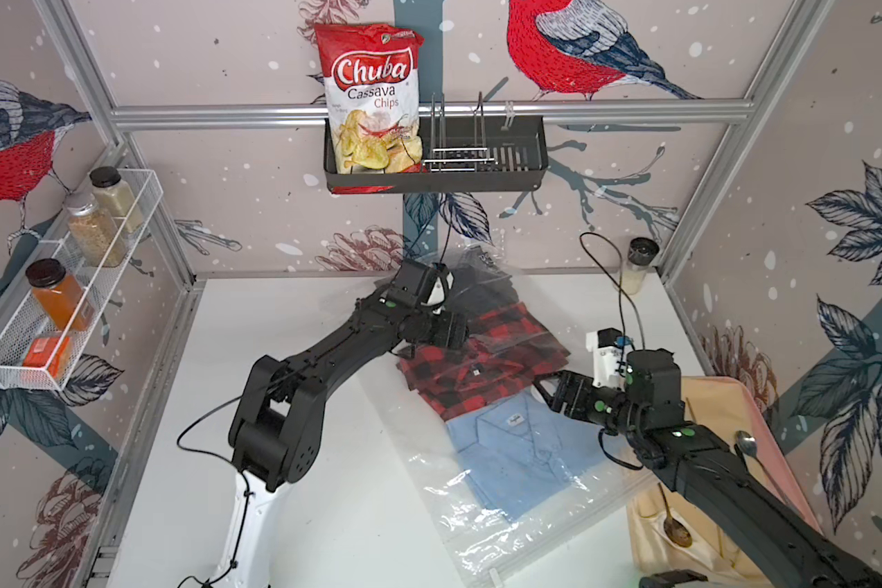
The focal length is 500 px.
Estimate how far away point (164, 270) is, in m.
1.207
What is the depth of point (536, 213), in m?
1.190
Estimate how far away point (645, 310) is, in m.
1.167
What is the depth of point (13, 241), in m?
0.751
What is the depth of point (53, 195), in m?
0.827
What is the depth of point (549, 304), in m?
1.164
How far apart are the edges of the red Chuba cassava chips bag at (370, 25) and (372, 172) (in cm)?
23.0
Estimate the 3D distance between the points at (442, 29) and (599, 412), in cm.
69.3
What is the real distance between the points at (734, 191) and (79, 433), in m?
1.339
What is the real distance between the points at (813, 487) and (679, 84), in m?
0.751
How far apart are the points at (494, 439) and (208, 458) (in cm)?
54.4
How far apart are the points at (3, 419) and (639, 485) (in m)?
1.006
